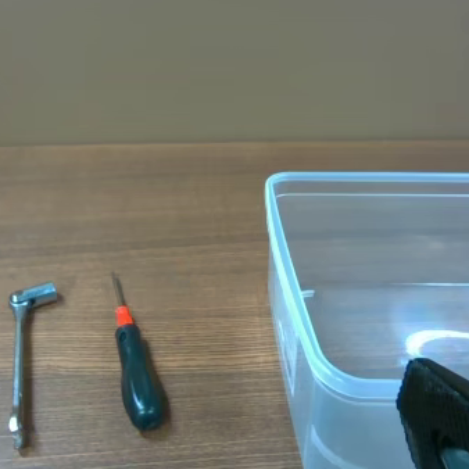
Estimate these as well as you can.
<question>Does 20 centimeters of forward motion undershoot the screwdriver near (x=142, y=393), in terms of where the gripper's fingertips end up?</question>
<answer>no</answer>
<question>Should the gripper move to the right or to the left in order to pull away from the wrench near (x=31, y=297)?</question>
<answer>right</answer>
<question>Left or right: which lateral move takes the gripper away from the screwdriver near (x=142, y=393)?</question>
<answer>right</answer>
